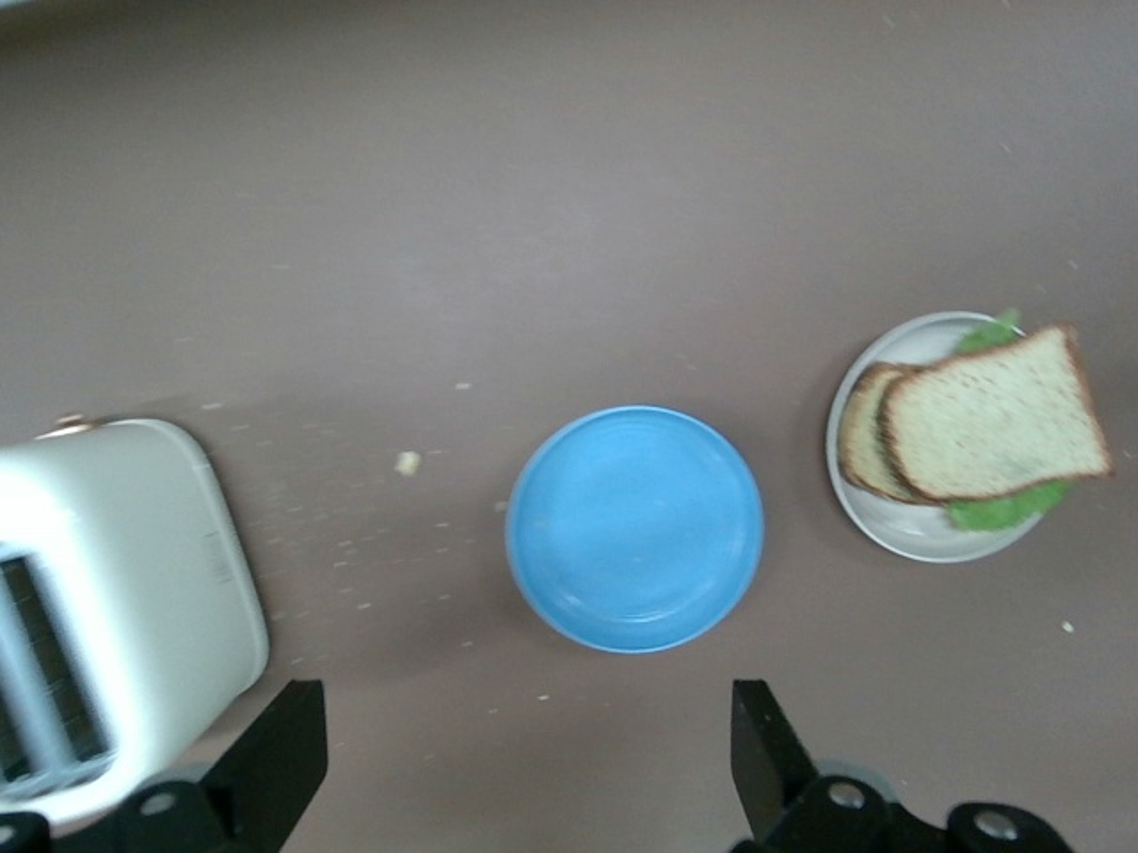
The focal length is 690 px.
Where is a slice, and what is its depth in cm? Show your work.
Position in the image: (985, 425)
Edges: (970, 354), (1009, 492)
Size in pixels = √((1009 − 970)² + (492 − 354)²) = 143 px
True size ≈ 10.5 cm
Depth = focal length × true size ÷ size in pixels = 690 × 10.5 ÷ 143 = 50.7 cm
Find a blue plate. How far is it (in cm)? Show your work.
Position in the image: (633, 523)
Edges: (507, 530), (761, 530)
Size in pixels = 761 − 507 = 254 px
True size ≈ 20.0 cm
Depth = focal length × true size ÷ size in pixels = 690 × 20.0 ÷ 254 = 54.3 cm
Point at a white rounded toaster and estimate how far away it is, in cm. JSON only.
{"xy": [132, 622], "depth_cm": 40.1}
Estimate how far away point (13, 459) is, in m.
0.38
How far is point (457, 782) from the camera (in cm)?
58.1
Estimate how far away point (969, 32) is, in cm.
52.5
